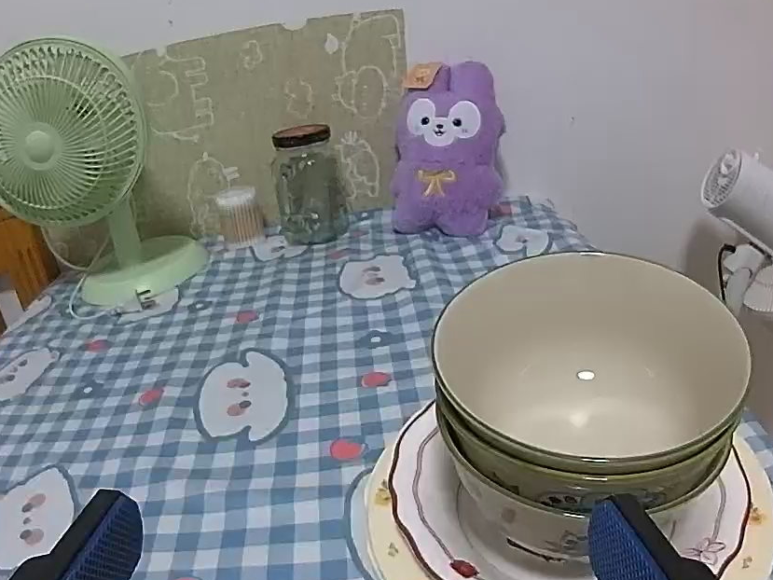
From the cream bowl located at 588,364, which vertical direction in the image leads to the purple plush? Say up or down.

up

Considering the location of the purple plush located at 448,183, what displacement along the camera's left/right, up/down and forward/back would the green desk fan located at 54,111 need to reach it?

right 406 mm; down 44 mm; forward 171 mm

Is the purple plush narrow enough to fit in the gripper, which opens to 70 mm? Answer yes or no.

no

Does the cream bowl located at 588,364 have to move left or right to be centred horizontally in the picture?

left

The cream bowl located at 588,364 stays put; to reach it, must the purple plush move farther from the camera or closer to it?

closer

